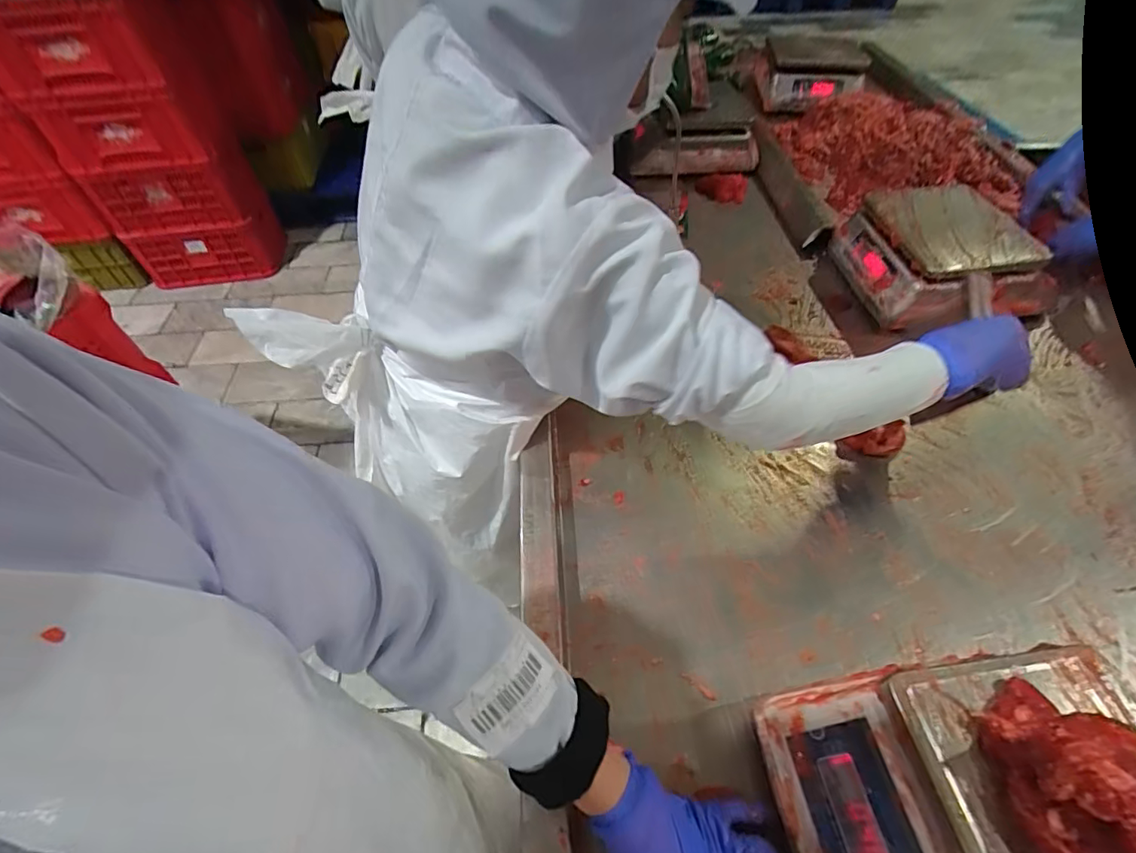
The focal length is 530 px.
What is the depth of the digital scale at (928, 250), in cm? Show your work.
Edges: (839, 272), (1044, 243)
Actual size ≈ 33.0 cm
Apparent size = √((1044 − 839)² + (272 − 243)²) = 207 px
Depth = focal length × actual size / apparent size = 530 × 33.0 / 207 = 84.5 cm
